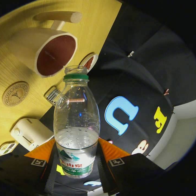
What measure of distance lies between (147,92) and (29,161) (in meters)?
1.053

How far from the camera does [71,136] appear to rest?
0.088 m

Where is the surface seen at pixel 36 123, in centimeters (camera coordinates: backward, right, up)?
(-32.2, -27.7, -13.4)

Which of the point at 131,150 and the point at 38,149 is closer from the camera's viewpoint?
the point at 38,149

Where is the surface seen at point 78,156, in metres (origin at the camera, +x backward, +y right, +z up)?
(-0.087, -0.019, -0.084)

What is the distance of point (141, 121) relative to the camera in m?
0.783

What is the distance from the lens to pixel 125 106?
0.764m

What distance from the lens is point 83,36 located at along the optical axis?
0.321m

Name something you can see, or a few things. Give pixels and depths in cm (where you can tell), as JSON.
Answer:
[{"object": "cup", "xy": [46, 52]}, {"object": "cream toaster", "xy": [31, 133], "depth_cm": 24.7}, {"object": "small glass jar", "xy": [52, 95]}, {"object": "bottle", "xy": [76, 119], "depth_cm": 9.1}, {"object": "round coaster", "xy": [16, 93], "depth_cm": 17.0}]

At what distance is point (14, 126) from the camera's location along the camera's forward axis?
0.771 feet

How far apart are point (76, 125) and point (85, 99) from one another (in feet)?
0.114

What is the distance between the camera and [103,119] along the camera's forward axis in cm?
67.8

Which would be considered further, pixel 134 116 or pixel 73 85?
pixel 134 116

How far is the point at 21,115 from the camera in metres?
0.257

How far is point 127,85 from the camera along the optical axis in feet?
2.732

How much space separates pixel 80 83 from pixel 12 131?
15.24 inches

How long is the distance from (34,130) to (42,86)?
210 mm

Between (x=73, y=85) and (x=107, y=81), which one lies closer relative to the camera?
(x=73, y=85)
